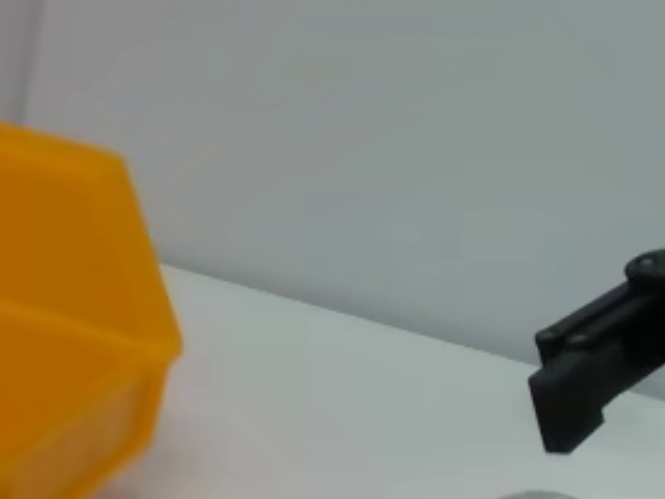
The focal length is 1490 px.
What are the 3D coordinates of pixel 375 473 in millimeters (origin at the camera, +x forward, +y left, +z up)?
(609, -18, -91)

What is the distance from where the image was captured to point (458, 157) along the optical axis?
31.78 inches

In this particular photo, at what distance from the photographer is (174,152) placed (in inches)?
33.36

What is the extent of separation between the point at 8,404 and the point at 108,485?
5.4 centimetres

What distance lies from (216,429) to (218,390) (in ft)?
0.144

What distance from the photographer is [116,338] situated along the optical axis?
1.712ft

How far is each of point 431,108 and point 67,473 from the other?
1.309 ft

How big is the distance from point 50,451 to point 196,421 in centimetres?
18.8

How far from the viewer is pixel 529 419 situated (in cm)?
70.8

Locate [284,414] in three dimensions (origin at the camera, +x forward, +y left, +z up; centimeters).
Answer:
(65.4, 2.1, -7.2)

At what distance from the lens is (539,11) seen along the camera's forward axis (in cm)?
78.1

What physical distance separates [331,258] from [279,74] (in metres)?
0.106

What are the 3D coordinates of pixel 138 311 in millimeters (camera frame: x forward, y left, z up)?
(522, 67, -21)

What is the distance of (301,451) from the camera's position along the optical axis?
2.026 ft

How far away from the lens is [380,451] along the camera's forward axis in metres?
0.633

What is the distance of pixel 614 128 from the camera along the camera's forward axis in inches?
30.84

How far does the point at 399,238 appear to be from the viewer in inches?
32.45

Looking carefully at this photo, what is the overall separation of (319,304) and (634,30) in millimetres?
233
